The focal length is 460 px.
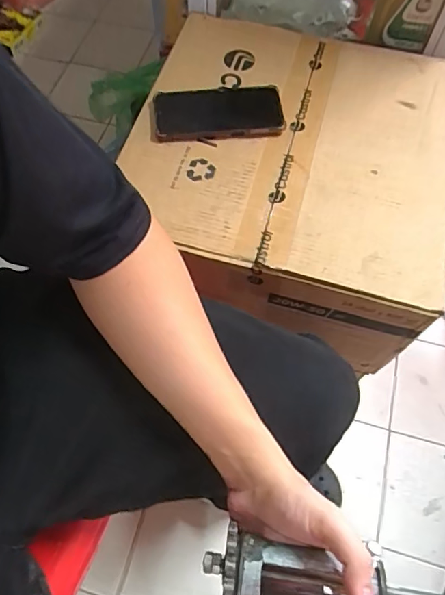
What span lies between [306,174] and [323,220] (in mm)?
65

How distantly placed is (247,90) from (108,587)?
2.654 feet

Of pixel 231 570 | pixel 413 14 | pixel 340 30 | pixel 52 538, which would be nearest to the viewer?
pixel 231 570

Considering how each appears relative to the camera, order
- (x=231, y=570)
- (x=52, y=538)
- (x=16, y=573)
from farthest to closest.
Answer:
(x=52, y=538), (x=16, y=573), (x=231, y=570)

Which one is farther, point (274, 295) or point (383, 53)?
point (383, 53)

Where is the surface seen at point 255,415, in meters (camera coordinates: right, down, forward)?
(0.024, 0.087, 0.348)

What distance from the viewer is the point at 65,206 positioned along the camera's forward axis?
279mm

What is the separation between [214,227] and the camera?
0.530 meters

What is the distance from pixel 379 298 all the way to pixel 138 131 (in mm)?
363

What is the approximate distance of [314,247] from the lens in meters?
0.520

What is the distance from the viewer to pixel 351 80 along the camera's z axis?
640 millimetres

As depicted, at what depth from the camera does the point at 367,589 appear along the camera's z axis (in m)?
0.289

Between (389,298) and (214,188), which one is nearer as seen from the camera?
(389,298)

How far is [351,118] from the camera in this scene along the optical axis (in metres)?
0.607

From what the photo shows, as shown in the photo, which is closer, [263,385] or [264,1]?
[263,385]

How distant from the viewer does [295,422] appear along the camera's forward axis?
43.2 cm

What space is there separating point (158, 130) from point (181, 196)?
107mm

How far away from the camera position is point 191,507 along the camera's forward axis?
83.4cm

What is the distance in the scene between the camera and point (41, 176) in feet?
0.854

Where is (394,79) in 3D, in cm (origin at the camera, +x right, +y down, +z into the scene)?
(23.4, -30.0, 64.6)

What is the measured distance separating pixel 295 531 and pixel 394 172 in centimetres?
43.2

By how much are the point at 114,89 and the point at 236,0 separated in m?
0.338

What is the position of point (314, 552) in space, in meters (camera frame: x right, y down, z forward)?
(0.063, 0.177, 0.331)
